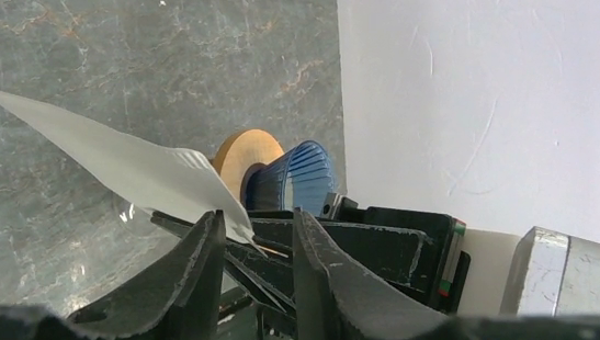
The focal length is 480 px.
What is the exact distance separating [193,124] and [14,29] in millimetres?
230

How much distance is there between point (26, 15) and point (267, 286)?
32.6 centimetres

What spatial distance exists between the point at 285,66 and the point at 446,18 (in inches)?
14.05

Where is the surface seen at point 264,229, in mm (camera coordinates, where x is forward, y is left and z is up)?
(209, 16, -26)

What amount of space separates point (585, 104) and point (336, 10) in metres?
0.471

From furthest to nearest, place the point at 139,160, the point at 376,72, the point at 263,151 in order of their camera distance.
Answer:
the point at 376,72
the point at 263,151
the point at 139,160

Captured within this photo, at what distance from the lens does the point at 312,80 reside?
2.773 ft

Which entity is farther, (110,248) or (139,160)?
(110,248)

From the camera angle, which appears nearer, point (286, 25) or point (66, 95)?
point (66, 95)

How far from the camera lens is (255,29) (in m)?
0.682

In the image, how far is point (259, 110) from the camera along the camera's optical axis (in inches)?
27.18

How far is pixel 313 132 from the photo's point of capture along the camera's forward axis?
842mm

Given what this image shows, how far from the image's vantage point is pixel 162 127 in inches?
20.25

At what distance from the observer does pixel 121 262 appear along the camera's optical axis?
1.516 ft

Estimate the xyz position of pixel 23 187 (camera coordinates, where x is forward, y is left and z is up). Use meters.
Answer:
(0.372, 0.228, -0.014)

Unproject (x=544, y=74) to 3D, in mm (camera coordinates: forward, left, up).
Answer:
(845, -420, 167)

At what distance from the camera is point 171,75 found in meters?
0.527

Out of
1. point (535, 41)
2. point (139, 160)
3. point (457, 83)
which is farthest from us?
point (457, 83)

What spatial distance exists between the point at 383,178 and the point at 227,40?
0.490 m

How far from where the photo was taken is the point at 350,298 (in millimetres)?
79

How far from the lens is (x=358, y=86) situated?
997 mm

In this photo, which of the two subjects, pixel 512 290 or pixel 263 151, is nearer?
pixel 512 290

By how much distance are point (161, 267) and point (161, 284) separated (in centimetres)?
1.0
